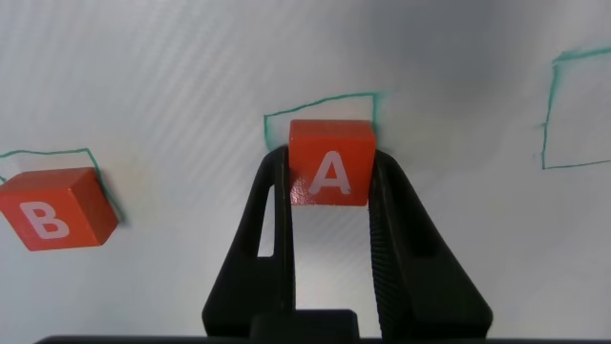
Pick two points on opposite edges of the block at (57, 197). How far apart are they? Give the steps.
Real size ≈ 3.1 cm
Endpoints: (55, 170), (61, 247)
Apparent size = √((61 - 55)² + (247 - 170)²) = 77 px
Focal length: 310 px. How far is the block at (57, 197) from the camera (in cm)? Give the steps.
Distance from the camera = focal length × real size / apparent size = 310 × 3.1 / 77 = 12.5 cm
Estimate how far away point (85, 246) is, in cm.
12.4
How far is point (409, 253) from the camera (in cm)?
8.0
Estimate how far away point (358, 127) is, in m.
0.113
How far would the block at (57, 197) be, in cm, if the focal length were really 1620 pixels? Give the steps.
Distance from the camera = focal length × real size / apparent size = 1620 × 3.1 / 77 = 65.2 cm
